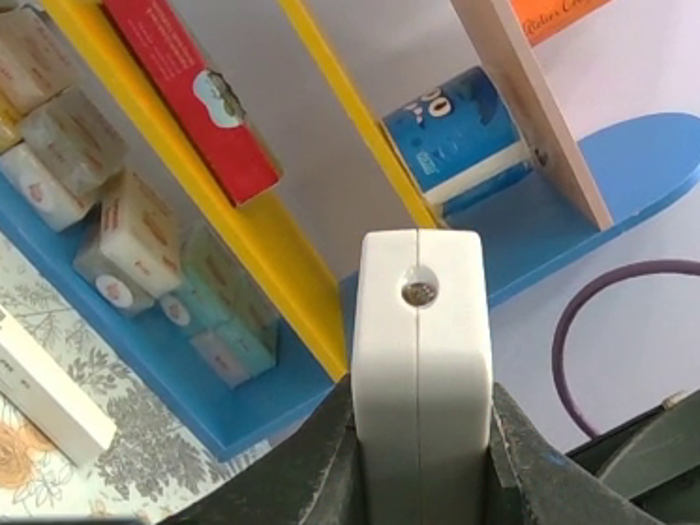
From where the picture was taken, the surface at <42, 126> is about 0.59m away.
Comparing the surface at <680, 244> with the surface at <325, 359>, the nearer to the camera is the surface at <325, 359>.
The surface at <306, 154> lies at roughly 0.84m from the camera.
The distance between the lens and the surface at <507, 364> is 0.79m.
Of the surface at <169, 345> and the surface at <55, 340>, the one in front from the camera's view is the surface at <55, 340>.
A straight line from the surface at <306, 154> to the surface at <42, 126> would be 0.31m long.
